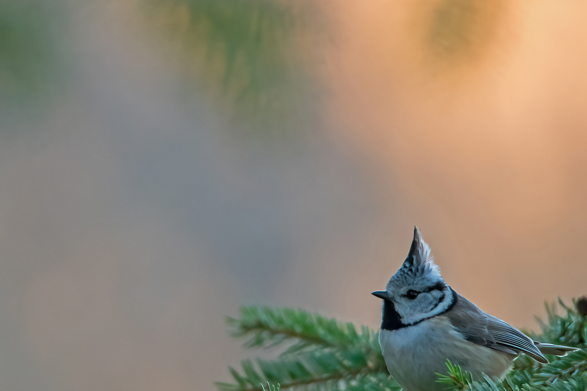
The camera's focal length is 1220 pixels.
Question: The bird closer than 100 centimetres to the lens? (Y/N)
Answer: Y

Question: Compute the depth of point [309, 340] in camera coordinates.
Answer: 54.9 centimetres

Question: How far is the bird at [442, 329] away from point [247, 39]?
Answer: 23.4 centimetres

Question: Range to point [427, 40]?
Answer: 45.1 centimetres

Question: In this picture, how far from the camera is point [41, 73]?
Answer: 41.4 centimetres

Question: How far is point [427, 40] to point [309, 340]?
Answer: 16.0 centimetres

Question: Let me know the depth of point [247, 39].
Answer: 39.8 centimetres

